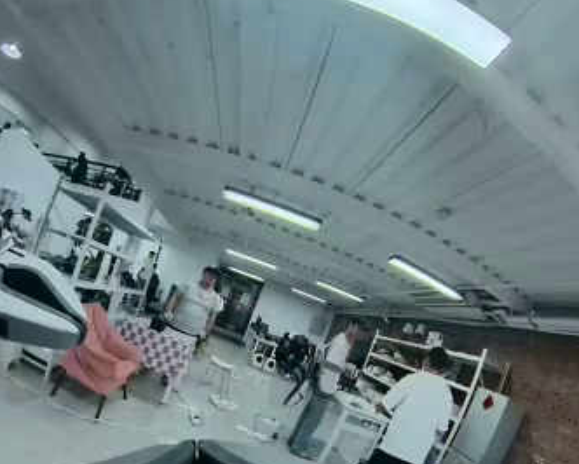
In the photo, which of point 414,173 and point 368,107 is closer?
point 368,107

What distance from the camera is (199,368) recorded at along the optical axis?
19.533 ft

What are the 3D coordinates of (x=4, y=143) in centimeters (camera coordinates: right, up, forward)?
(-1054.6, 460.7, 667.9)

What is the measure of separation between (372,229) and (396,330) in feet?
18.134

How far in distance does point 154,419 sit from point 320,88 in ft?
15.526

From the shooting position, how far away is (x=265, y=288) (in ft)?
28.969

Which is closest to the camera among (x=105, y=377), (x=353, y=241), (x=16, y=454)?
(x=16, y=454)

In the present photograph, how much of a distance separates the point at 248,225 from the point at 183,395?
504.1 centimetres

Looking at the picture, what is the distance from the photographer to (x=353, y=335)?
14.150 feet

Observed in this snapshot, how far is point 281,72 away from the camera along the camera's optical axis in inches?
112.32

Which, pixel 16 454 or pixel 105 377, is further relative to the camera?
pixel 105 377

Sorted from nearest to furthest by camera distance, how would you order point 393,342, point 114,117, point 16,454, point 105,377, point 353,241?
point 16,454 → point 105,377 → point 114,117 → point 353,241 → point 393,342

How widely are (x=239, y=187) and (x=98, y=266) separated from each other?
3312 millimetres

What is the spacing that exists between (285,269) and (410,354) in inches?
179.43

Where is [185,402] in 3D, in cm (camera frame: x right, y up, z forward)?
(-170.6, -301.9, 375.8)

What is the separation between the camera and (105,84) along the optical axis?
3227 mm

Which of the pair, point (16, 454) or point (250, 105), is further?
point (250, 105)

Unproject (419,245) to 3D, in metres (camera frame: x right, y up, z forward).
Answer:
(2.366, -0.152, 4.983)

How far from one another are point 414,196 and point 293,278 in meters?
5.321

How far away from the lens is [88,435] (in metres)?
1.701

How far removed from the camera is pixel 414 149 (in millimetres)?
3334

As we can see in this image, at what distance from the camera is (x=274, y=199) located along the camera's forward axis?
5.710 meters

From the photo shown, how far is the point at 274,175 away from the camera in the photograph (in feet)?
15.386
